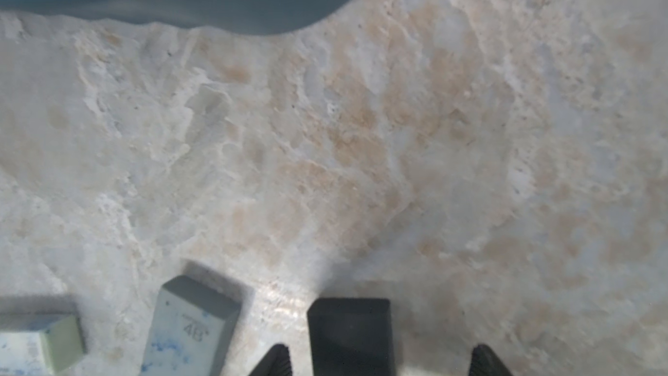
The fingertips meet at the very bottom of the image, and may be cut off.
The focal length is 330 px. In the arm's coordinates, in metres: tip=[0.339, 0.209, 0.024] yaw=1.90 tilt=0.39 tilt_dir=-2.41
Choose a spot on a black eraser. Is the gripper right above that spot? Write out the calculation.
Black eraser: pixel (352, 330)
Where the gripper would land: (386, 360)
Error right in the picture ≈ -0.010 m
Error up in the picture ≈ 0.008 m
Picture right, in the arm's axes = (cos(yaw), sin(yaw)) = (cos(1.90), sin(1.90)) = (-0.323, 0.946)
Picture up, in the arm's axes = (-sin(yaw), cos(yaw)) = (-0.946, -0.323)
Move = error right · picture right + error up · picture up = -0.010 · (-0.323, 0.946) + 0.008 · (-0.946, -0.323) = (-0.004, -0.012) m
Target = tip + move = (0.339, 0.209) + (-0.004, -0.012) = (0.335, 0.197) m
Distance to move = √((-0.004)² + (-0.012)²) = 0.013 m
Lined up (within 0.02 m)? 0.013 < 0.02, so yes
